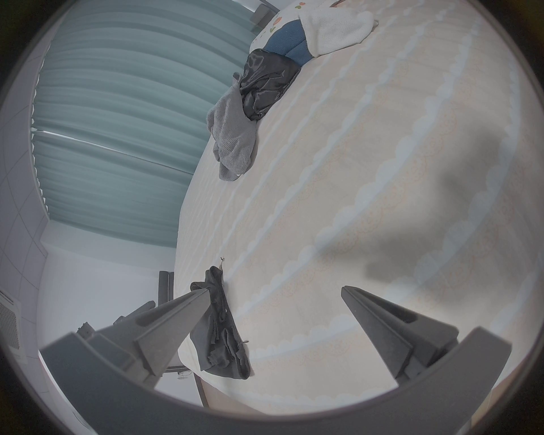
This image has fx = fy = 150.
The spot at (244, 298) vs the spot at (264, 285): is the first one farther from the camera? True or false?
Answer: True.
From the camera, how far is the spot at (320, 106)? Answer in a sentence.
Answer: The distance from the camera to the spot at (320, 106) is 0.175 metres.
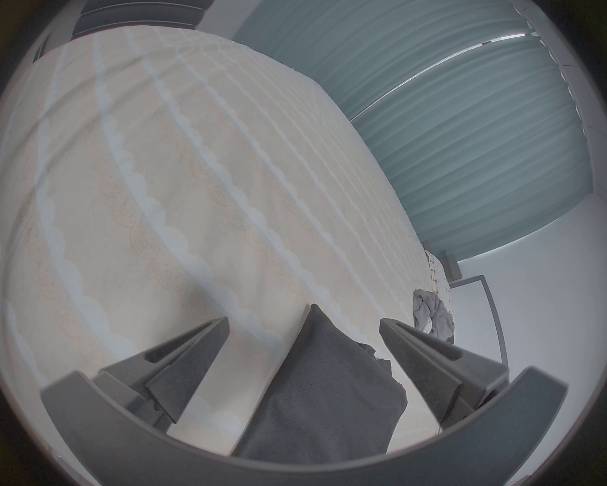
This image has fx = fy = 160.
The spot at (323, 275) vs the spot at (209, 169): is the first one farther from the camera? True or false?
Answer: True.
From the camera, how far is the spot at (234, 376)? Answer in a sentence.
Answer: The distance from the camera to the spot at (234, 376) is 0.095 metres.
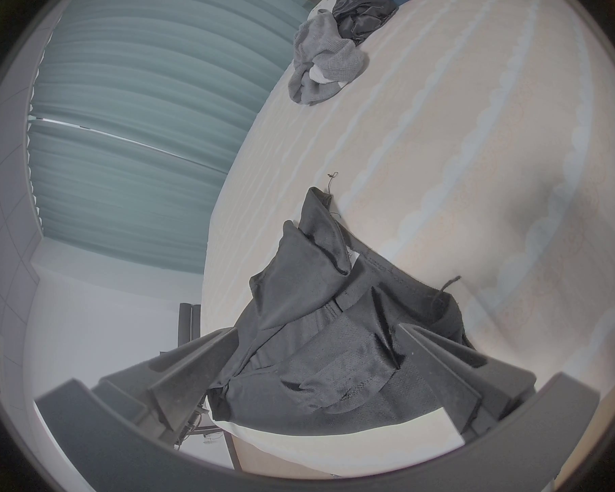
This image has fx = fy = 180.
The spot at (351, 284) vs the spot at (159, 294): is the first one farther from the camera? True or false?
Answer: False.
From the camera, how far is the spot at (379, 198)? Answer in a sentence.
Answer: The distance from the camera to the spot at (379, 198) is 0.152 metres.
